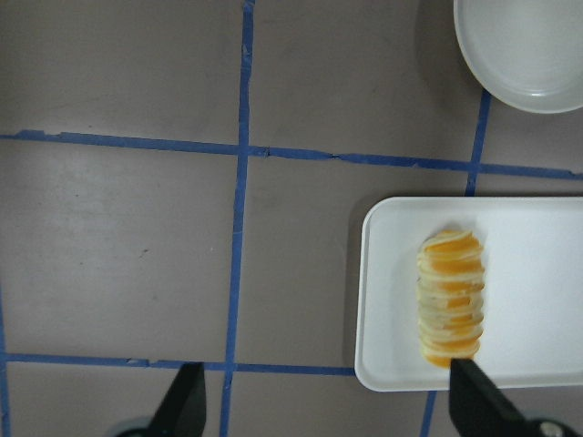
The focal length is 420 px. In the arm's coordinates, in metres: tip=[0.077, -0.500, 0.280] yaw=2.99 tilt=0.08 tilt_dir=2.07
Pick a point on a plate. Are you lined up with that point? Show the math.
Plate: at (531, 237)
Going straight down, the gripper lands at: (292, 227)
Gap right in the picture: about 0.256 m
Gap up in the picture: about -0.019 m
Picture right, in the arm's axes = (cos(yaw), sin(yaw)) = (cos(2.99), sin(2.99)) = (-0.989, 0.151)
Picture up, in the arm's axes = (-sin(yaw), cos(yaw)) = (-0.151, -0.989)
Move = gap right * picture right + gap up * picture up = 0.256 * (-0.989, 0.151) + (-0.019) * (-0.151, -0.989) = (-0.250, 0.057) m
New position = tip + move = (0.077, -0.500) + (-0.250, 0.057) = (-0.173, -0.443) m
Distance to move = sqrt((-0.250)^2 + 0.057^2) = 0.256 m
Lined up (within 0.02 m)? 0.256 >= 0.02, so no
